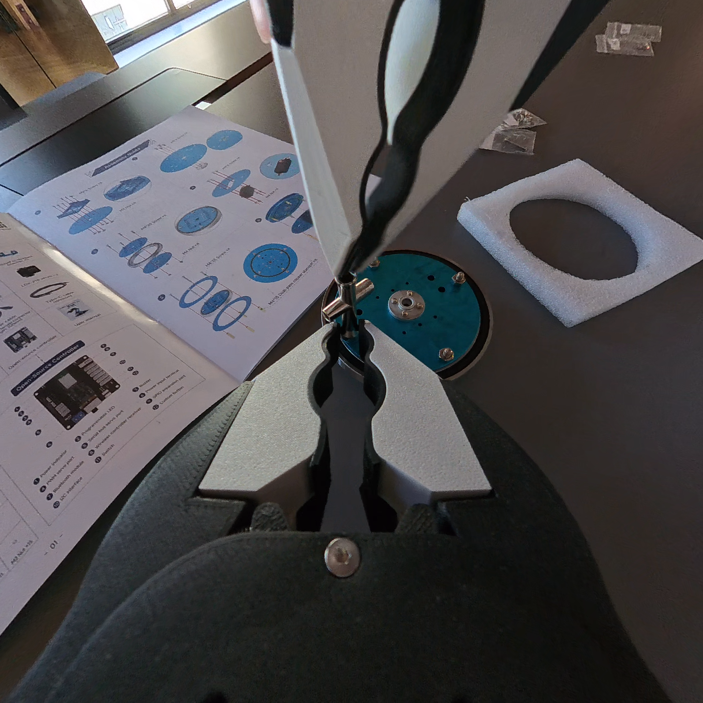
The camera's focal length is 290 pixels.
range offset the surface at (606, 68) behind the surface at (196, 579) = 289 millimeters.
camera proximity the surface at (610, 327) vs the surface at (505, 516) = The surface at (505, 516).
the surface at (603, 491) or the surface at (539, 51) in front = The surface at (539, 51).
depth to the surface at (290, 420) = 81 millimeters.
